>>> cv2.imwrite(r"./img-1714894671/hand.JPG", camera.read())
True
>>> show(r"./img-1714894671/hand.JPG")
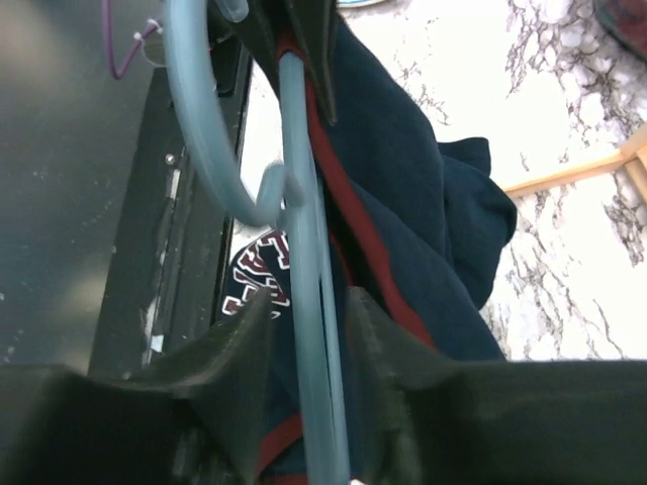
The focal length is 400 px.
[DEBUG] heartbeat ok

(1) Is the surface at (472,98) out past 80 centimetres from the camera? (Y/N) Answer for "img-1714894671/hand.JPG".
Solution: N
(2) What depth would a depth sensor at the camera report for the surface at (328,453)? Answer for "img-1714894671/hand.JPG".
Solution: It's 13.9 centimetres away.
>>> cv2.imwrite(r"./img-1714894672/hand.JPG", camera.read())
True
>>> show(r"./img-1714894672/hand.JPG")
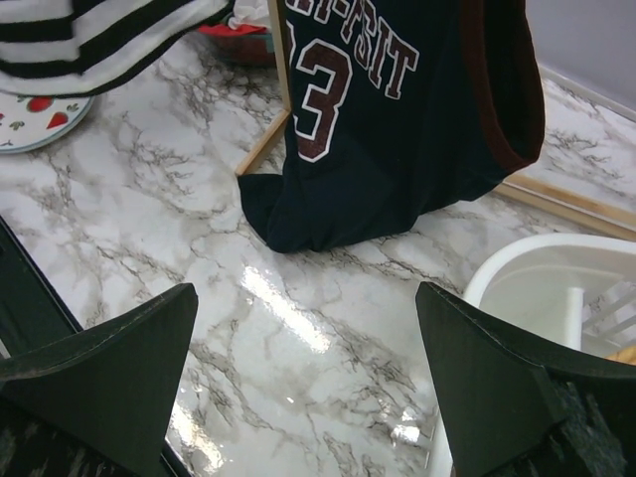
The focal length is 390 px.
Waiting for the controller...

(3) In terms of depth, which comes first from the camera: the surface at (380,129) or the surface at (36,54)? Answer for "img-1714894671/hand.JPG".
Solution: The surface at (380,129) sits closer.
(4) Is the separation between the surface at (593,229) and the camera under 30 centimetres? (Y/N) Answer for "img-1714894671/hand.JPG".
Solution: N
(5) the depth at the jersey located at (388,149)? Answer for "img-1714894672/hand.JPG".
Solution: Looks like 39.4 centimetres.
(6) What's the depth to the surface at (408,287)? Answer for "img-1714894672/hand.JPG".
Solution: About 44.5 centimetres from the camera.
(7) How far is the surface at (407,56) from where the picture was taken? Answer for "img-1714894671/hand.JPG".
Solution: 45.2 centimetres, roughly.
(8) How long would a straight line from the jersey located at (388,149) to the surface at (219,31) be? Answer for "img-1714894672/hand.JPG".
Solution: ~32.0 centimetres
